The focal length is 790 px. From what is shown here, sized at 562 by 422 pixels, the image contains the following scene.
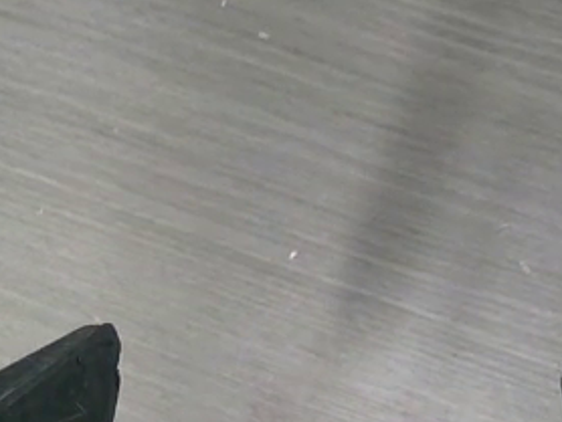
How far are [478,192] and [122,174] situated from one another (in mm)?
150

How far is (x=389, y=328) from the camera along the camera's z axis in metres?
0.323

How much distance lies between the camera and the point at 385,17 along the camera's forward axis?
32.1cm

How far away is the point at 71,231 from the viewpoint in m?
0.352

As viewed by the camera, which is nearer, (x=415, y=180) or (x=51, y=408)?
(x=51, y=408)

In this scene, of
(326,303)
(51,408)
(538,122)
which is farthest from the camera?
(326,303)

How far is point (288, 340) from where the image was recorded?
33.3 centimetres

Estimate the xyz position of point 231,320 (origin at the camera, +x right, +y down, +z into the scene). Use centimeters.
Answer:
(-2.1, 4.7, 33.8)

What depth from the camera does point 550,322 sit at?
1.014 feet

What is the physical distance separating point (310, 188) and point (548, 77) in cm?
10.5

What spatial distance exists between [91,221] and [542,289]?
19.2cm

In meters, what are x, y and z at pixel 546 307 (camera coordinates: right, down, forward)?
(0.107, 0.039, 0.309)

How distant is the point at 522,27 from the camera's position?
1.014ft

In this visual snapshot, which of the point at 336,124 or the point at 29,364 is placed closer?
the point at 29,364

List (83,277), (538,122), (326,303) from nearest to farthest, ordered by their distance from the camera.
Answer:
(538,122) → (326,303) → (83,277)

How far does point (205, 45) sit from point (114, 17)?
0.042 metres

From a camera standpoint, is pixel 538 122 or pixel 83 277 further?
pixel 83 277

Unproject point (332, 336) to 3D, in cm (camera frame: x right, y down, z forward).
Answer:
(2.2, 5.2, 32.8)

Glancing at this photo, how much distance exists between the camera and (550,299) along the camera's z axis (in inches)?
12.16

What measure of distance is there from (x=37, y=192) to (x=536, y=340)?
8.72 inches

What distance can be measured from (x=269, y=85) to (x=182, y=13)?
1.89 inches

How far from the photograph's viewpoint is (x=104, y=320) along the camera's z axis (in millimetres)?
350

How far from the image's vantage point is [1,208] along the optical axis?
0.359 metres
